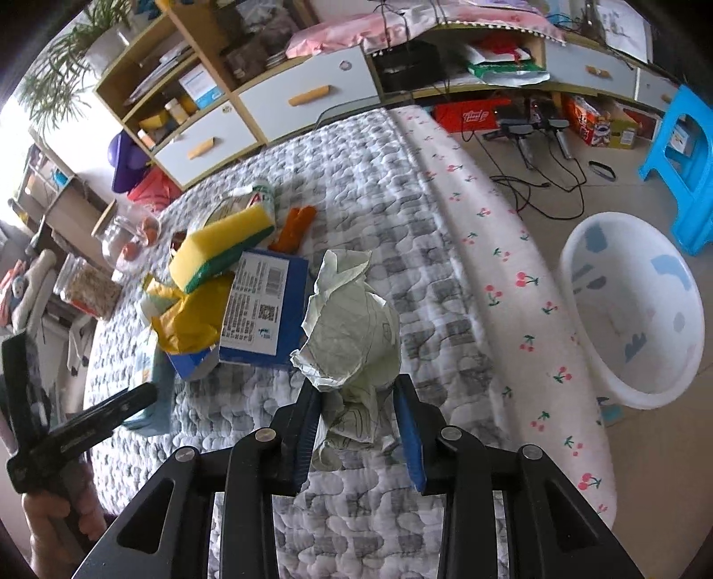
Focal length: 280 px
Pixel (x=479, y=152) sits six hundred sixty-four millimetres from the camera.
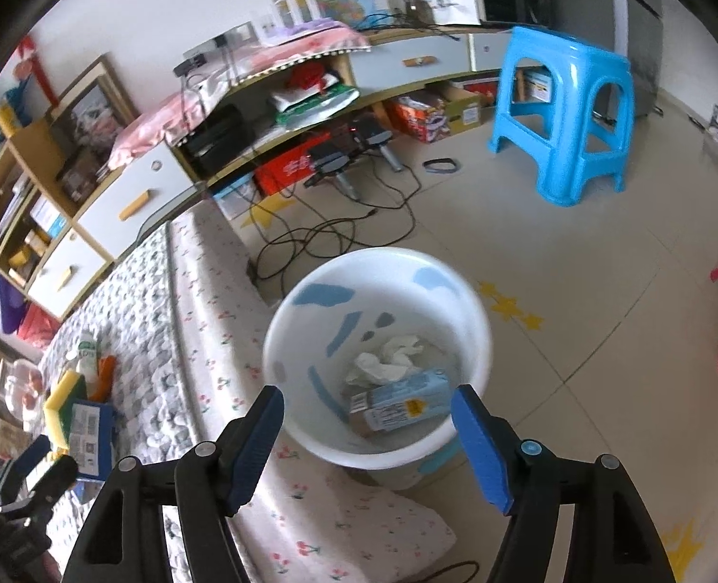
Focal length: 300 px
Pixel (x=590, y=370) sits four hundred nineteen millimetres from the camera.
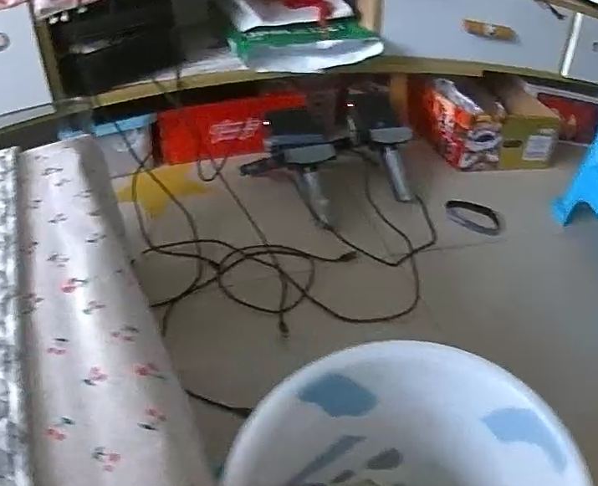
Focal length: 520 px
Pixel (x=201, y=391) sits five hundred ninety-four millimetres from the camera.
